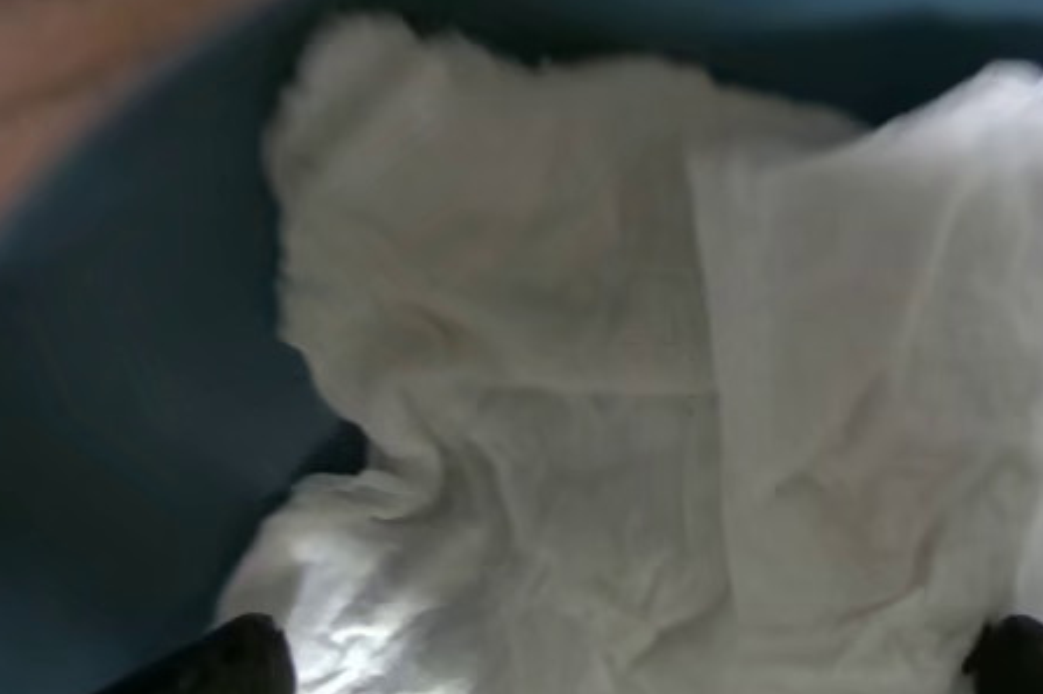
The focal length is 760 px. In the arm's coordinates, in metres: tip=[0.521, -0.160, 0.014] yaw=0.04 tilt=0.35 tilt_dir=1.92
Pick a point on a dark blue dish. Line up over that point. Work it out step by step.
Dark blue dish: pixel (45, 459)
Going straight down, the gripper lands at: (631, 629)
Error right in the image ≈ -0.094 m
Error up in the image ≈ 0.019 m
Image right, in the arm's axes = (cos(yaw), sin(yaw)) = (cos(0.04), sin(0.04)) = (0.999, 0.040)
Image up, in the arm's axes = (-sin(yaw), cos(yaw)) = (-0.040, 0.999)
Move = error right × image right + error up × image up = -0.094 × (0.999, 0.040) + 0.019 × (-0.040, 0.999) = (-0.095, 0.015) m
New position = tip + move = (0.521, -0.160) + (-0.095, 0.015) = (0.426, -0.145) m
Length of the move = √((-0.095)² + 0.015²) = 0.096 m
Lined up before moving (within 0.02 m)? 0.096 ≥ 0.02, so no
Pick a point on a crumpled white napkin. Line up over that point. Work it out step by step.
Crumpled white napkin: pixel (764, 390)
Going straight down, the gripper lands at: (631, 629)
Error right in the image ≈ 0.017 m
Error up in the image ≈ 0.033 m
Image right, in the arm's axes = (cos(yaw), sin(yaw)) = (cos(0.04), sin(0.04)) = (0.999, 0.040)
Image up, in the arm's axes = (-sin(yaw), cos(yaw)) = (-0.040, 0.999)
Move = error right × image right + error up × image up = 0.017 × (0.999, 0.040) + 0.033 × (-0.040, 0.999) = (0.016, 0.034) m
New position = tip + move = (0.521, -0.160) + (0.016, 0.034) = (0.537, -0.126) m
Length of the move = √(0.016² + 0.034²) = 0.038 m
Lined up before moving (within 0.02 m)? 0.038 ≥ 0.02, so no
